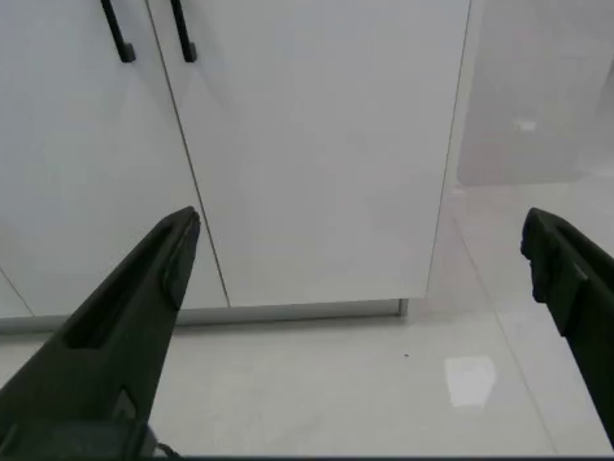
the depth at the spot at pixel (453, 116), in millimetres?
~586 millimetres
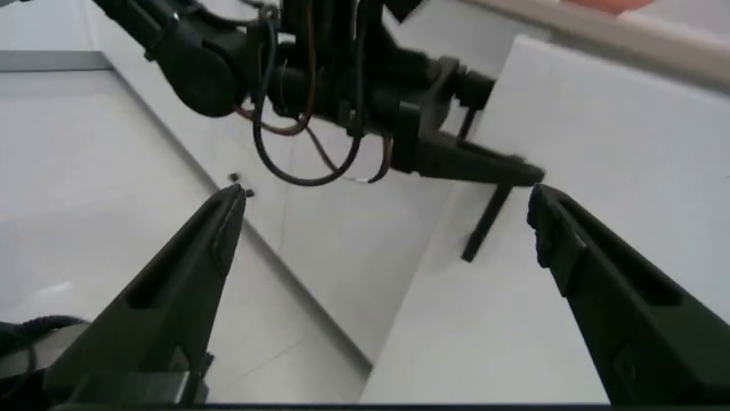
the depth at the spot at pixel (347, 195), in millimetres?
~701 millimetres
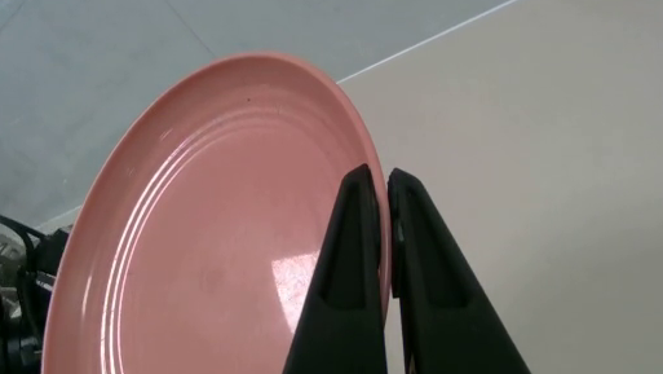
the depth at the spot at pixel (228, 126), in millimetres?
~177 millimetres
